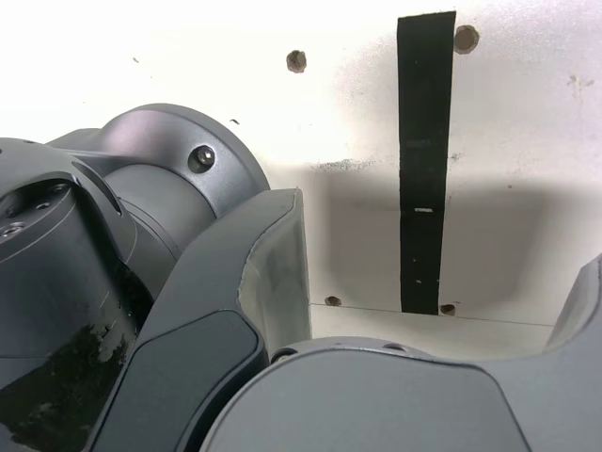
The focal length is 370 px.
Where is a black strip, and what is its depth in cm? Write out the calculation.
Position in the image: (423, 159)
Opposite edges: (399, 160), (446, 163)
Size in the image = √((446 - 399)² + (163 - 160)²) = 47 px
Real size ≈ 2.0 cm
Depth = focal length · real size / size in the image = 370 · 2.0 / 47 = 15.7 cm
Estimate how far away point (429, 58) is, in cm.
13.7
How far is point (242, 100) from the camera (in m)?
0.166
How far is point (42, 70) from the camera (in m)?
0.184
